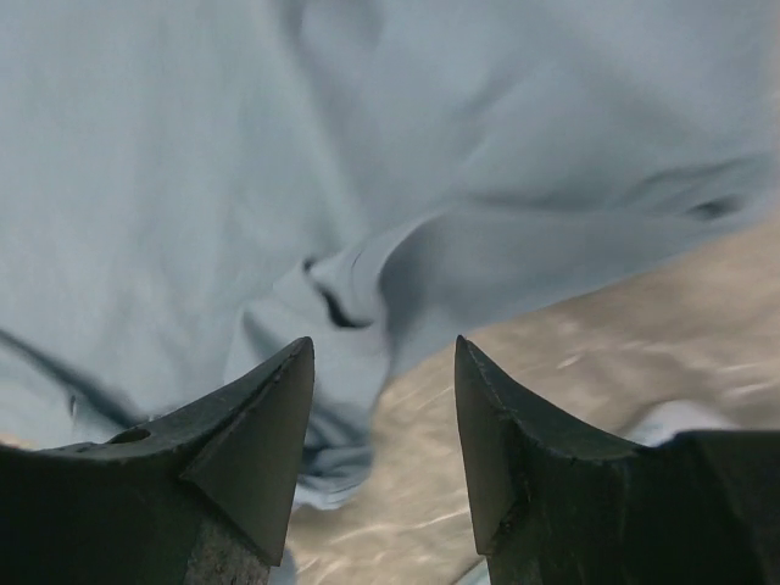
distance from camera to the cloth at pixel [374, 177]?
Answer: 22 cm
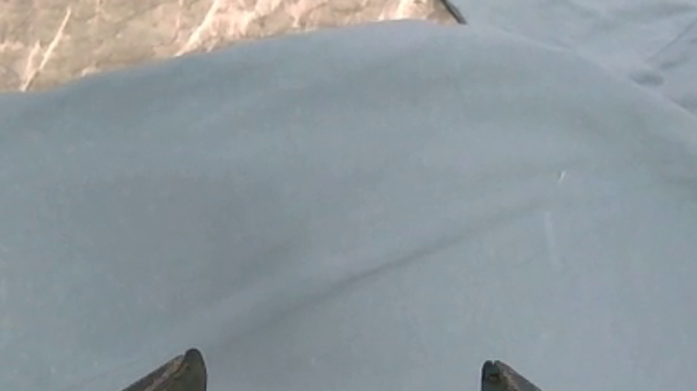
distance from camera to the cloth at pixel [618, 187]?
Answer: 42 cm
